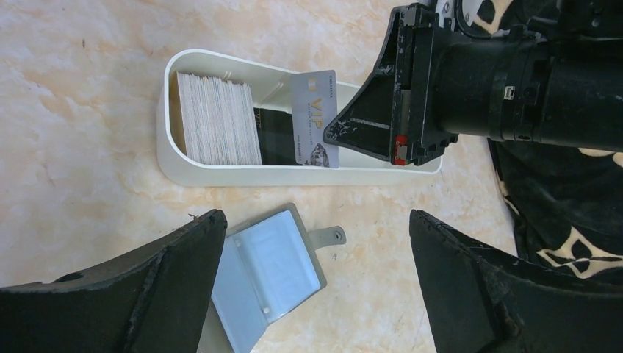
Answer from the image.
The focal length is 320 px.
How far would my fingertips travel in a straight line to get to the pale printed credit card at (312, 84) (mm)? Answer: 165 mm
